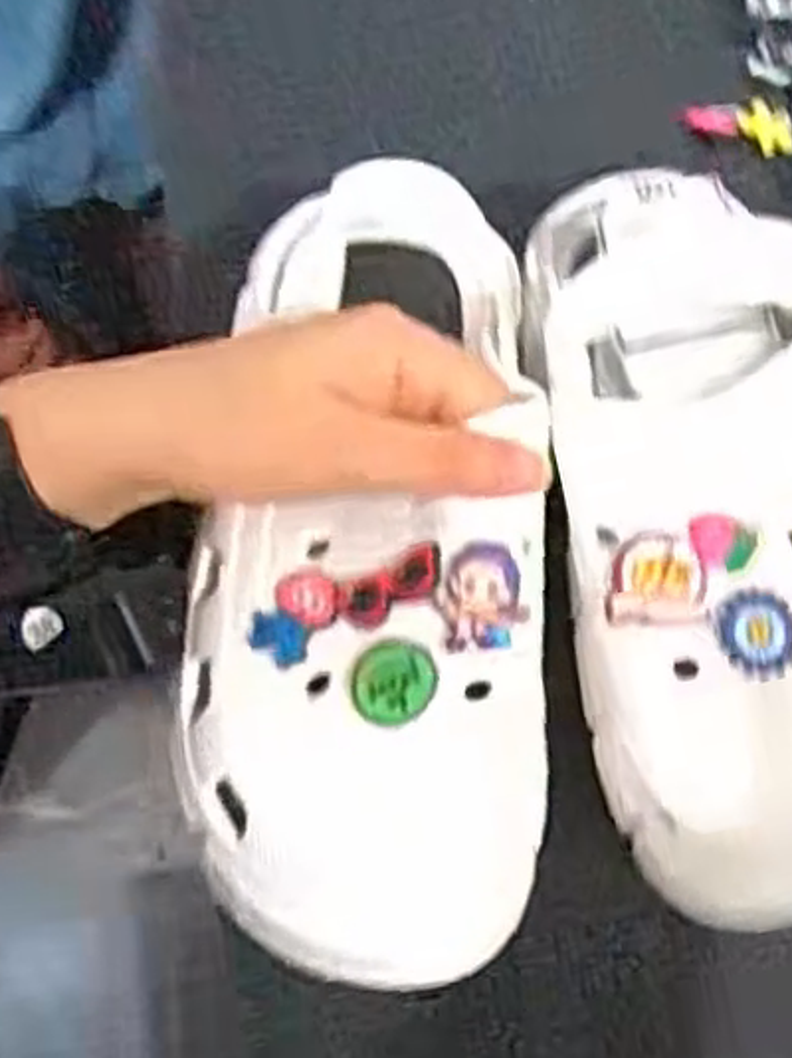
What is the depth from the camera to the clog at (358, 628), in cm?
38.9
